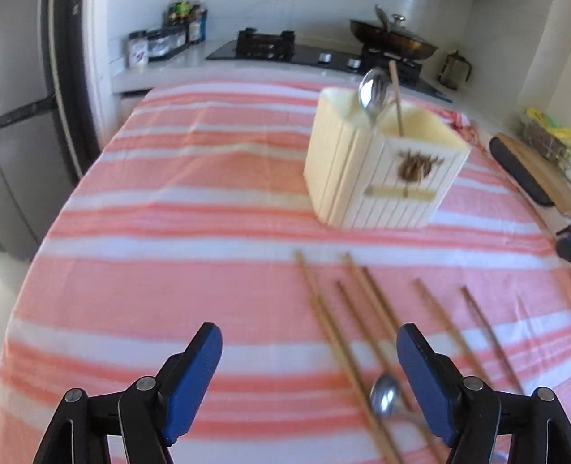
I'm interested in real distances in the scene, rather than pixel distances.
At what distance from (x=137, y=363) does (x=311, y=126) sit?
1.482ft

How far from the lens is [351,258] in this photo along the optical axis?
0.279 metres

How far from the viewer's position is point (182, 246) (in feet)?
0.878

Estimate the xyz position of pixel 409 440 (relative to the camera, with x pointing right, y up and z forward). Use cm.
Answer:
(9.6, -16.5, 15.7)

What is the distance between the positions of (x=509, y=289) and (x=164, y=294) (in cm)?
41.3

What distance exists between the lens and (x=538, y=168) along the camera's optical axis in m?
0.436

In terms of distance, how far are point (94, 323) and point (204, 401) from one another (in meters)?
0.125

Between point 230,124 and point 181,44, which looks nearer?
point 230,124

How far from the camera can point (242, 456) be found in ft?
0.476

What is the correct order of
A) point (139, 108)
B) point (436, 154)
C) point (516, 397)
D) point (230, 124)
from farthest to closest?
point (139, 108), point (230, 124), point (436, 154), point (516, 397)

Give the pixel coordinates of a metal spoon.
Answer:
(373, 92)

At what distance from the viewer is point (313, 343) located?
0.704 feet

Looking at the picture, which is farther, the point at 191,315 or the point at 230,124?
the point at 230,124

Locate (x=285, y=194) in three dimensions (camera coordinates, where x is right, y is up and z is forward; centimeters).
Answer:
(0.0, 4.6, 33.8)

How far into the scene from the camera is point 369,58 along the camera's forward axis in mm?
791

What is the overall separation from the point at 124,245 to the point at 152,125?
0.297 m

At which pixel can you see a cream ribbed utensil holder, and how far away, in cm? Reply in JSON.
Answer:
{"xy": [382, 169], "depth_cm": 24.9}

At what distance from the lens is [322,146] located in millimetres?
291

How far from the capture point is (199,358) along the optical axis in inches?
3.39
